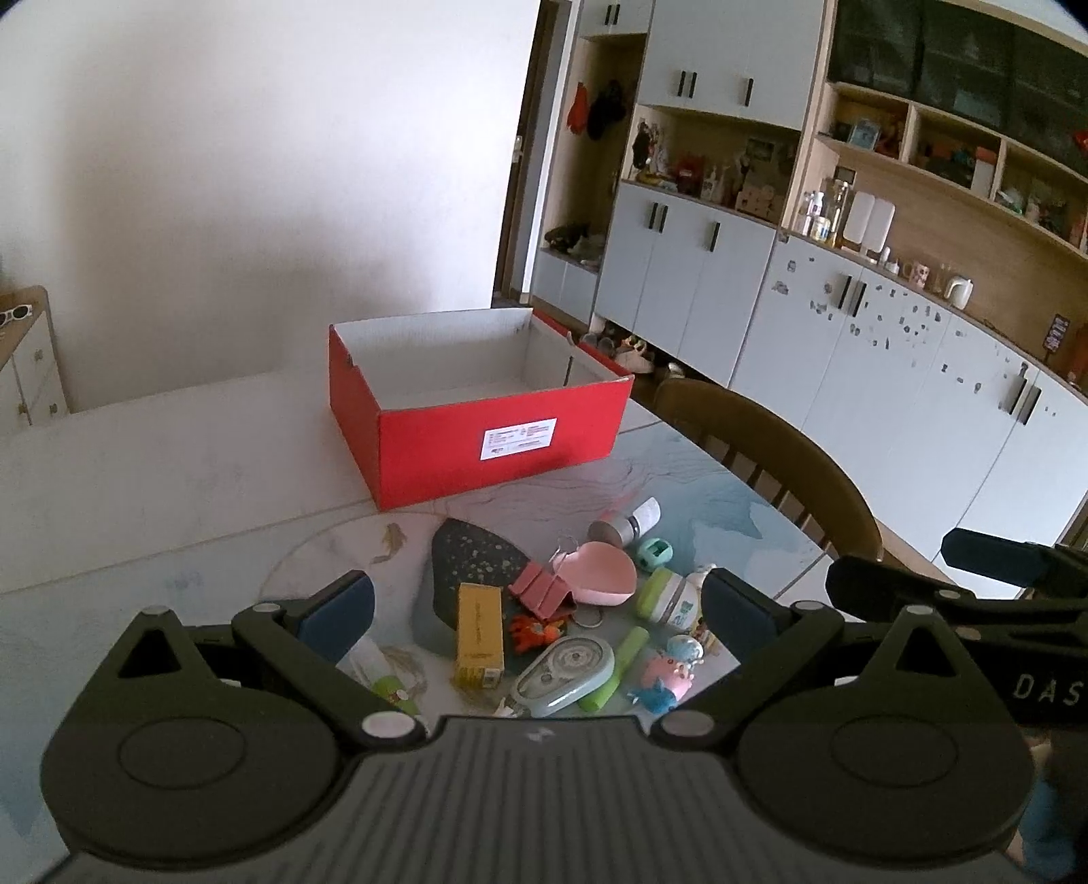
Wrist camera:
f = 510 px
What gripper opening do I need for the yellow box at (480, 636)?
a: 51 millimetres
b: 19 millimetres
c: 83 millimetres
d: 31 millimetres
d: 31 millimetres
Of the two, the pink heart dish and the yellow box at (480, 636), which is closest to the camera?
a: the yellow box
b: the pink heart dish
a: the yellow box
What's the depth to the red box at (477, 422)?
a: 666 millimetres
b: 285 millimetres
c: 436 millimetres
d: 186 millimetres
c: 436 millimetres
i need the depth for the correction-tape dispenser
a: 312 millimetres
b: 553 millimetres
a: 312 millimetres
